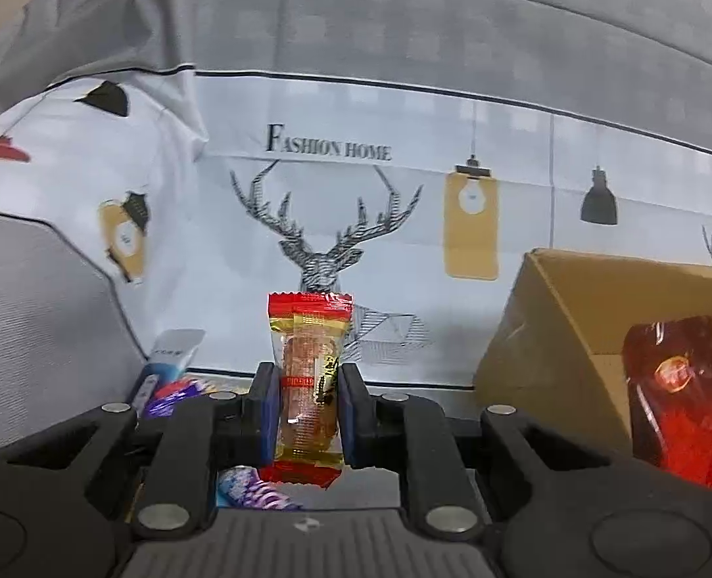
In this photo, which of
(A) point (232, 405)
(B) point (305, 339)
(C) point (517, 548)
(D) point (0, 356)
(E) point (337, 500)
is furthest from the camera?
(E) point (337, 500)

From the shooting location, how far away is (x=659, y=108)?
20.14 inches

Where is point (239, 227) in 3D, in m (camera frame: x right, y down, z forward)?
(-0.113, -0.059, 0.463)

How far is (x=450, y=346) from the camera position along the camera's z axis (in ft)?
1.437

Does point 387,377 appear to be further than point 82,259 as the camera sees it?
Yes

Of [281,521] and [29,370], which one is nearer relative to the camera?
[281,521]

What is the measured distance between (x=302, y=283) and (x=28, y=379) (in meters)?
0.285

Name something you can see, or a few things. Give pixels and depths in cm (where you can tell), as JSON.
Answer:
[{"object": "box", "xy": [555, 331], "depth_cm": 29.1}, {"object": "deer-print backrest cover", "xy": [325, 226], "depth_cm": 47.7}, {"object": "pouch", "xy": [676, 410]}]

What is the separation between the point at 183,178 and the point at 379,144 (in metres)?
0.200

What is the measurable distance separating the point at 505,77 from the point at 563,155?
0.110 metres

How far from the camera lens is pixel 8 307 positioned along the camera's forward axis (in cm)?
19.6

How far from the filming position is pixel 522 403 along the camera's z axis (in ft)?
1.043

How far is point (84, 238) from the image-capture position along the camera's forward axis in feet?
0.891

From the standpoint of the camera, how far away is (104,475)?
7.1cm

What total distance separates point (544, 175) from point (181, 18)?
0.423m

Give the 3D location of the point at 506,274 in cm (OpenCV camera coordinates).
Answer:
(15.8, -1.3, 49.7)

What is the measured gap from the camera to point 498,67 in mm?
483

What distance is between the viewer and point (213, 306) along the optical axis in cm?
42.1
